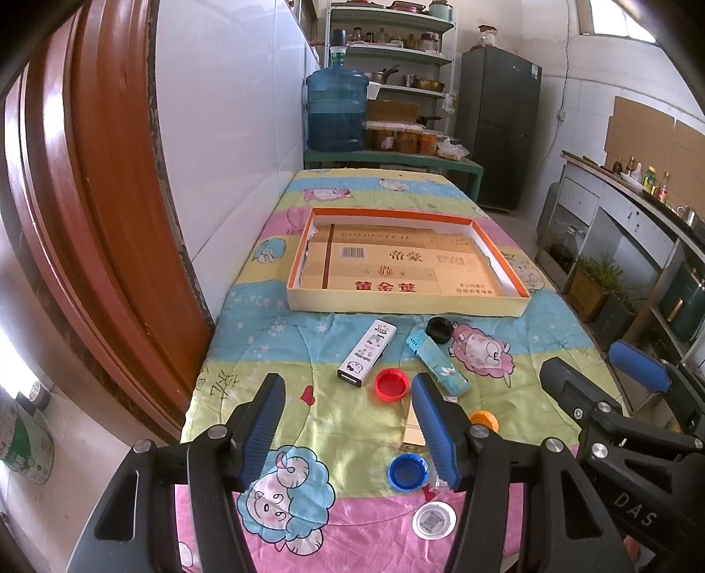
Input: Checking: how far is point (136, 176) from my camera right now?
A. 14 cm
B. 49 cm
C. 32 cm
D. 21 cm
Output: A
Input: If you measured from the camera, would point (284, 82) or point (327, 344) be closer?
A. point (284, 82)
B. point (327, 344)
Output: B
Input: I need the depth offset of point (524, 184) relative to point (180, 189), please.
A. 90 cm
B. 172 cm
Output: B
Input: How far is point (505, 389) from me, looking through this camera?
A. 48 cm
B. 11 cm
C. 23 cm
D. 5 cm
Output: C
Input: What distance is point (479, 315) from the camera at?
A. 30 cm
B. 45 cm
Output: A
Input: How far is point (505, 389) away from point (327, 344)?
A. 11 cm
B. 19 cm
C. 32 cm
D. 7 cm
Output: B
